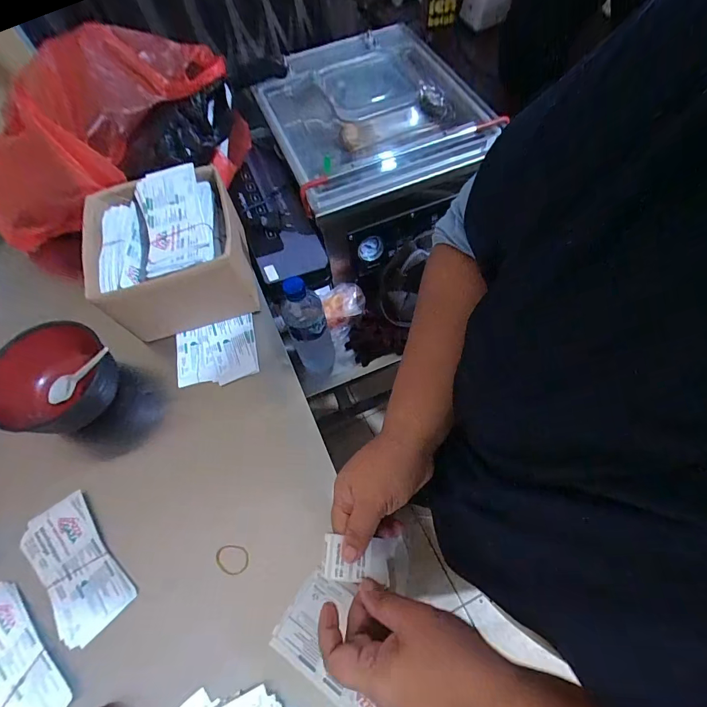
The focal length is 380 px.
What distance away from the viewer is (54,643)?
38.6 centimetres

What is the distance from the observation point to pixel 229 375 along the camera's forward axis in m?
0.516

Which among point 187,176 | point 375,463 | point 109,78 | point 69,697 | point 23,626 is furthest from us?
point 109,78

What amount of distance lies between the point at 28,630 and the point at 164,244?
453mm

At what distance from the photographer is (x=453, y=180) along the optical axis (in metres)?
0.642

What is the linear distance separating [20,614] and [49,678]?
7.7cm

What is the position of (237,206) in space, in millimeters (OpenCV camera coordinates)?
(-184, -232, 632)

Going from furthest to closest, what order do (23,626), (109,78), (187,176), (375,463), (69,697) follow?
(109,78), (187,176), (23,626), (69,697), (375,463)

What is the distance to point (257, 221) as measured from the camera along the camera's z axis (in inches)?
25.51

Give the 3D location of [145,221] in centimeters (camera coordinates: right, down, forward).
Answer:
(-27.2, -17.2, 52.4)

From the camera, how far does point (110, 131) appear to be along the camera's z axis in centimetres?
59.7

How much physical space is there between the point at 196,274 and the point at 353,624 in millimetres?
414

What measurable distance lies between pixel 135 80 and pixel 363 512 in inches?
28.38

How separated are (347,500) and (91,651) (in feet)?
1.075

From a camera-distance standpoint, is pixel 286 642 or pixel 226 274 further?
pixel 226 274

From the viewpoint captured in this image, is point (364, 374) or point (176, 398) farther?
point (364, 374)

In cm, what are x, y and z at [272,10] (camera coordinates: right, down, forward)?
(-23.1, -98.6, 117.7)

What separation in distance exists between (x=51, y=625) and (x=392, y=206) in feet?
2.295

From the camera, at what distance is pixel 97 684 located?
1.196ft

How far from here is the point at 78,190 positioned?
56.2 centimetres

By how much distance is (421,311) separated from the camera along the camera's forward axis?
1.139 ft

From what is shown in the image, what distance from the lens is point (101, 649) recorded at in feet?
1.253

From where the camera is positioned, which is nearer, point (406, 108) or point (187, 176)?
point (187, 176)
